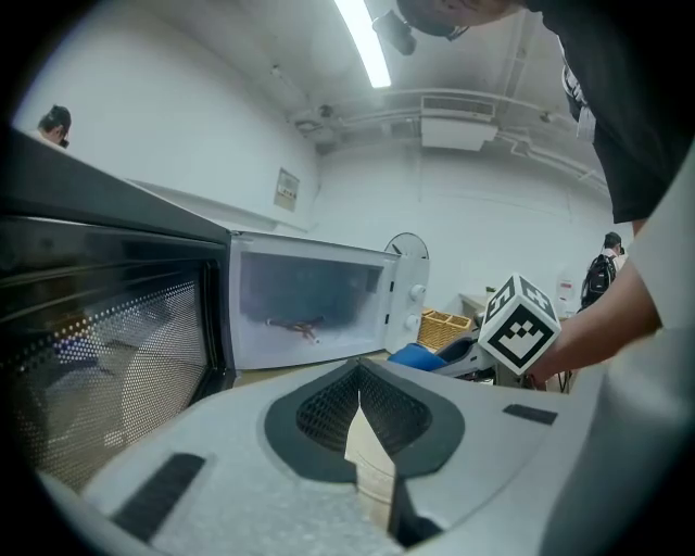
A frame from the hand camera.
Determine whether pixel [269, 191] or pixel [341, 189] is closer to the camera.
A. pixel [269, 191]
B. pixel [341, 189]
A. pixel [269, 191]
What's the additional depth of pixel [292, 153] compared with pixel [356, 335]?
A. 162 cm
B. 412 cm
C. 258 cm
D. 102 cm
A. 162 cm
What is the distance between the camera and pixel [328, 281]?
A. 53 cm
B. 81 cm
A. 53 cm
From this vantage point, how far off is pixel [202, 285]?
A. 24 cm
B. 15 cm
B. 15 cm
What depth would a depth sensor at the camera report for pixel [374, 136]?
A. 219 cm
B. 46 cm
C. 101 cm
A. 219 cm
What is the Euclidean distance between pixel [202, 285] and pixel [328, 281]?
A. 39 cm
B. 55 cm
A. 39 cm
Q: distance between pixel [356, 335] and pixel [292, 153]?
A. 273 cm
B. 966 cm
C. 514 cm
A. 273 cm
